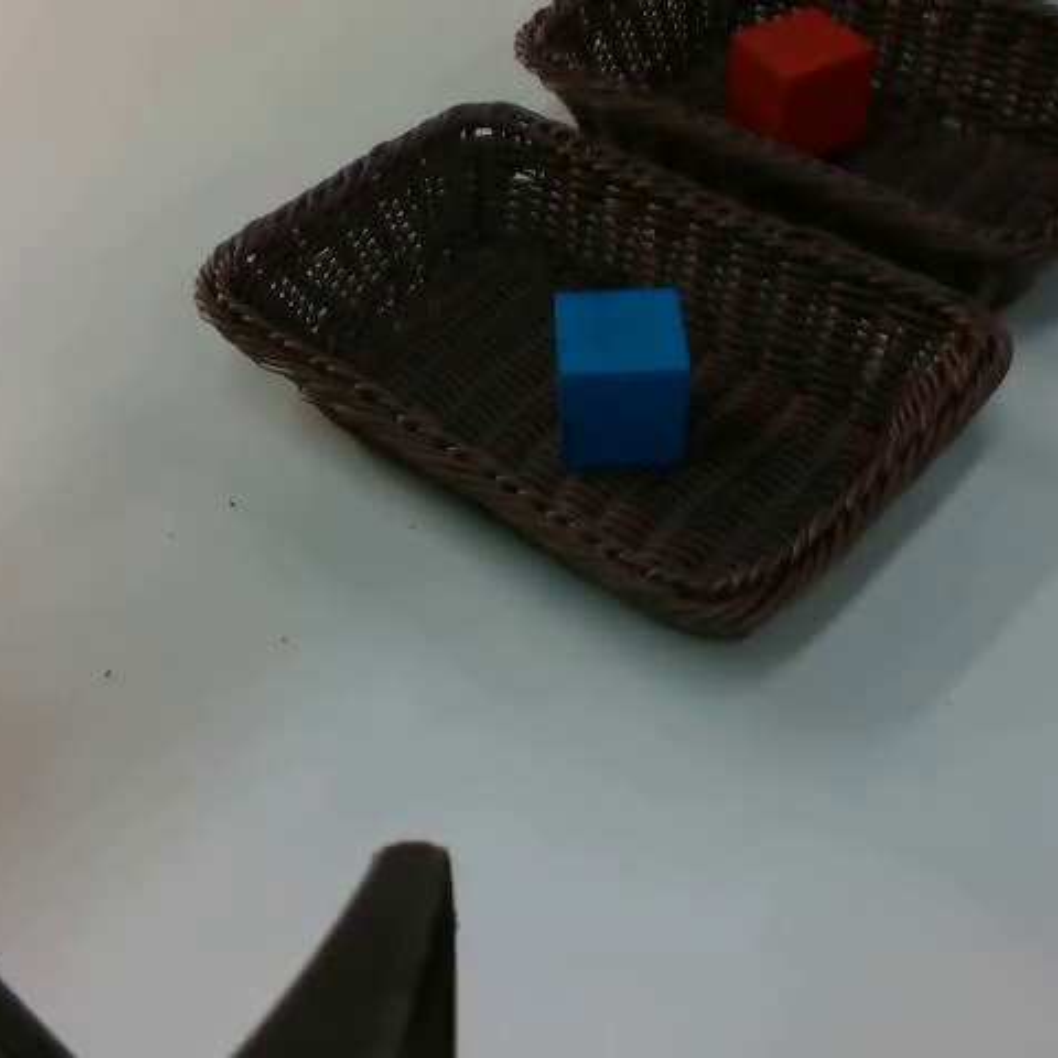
If you packed items into a bag while scanning the picture left to right, would the red cube at pixel 801,67 go in after the blue cube at pixel 624,353?
Yes.
Looking at a transparency of this image from the side where it reads correctly, is the red cube at pixel 801,67 to the left or right?
Right.
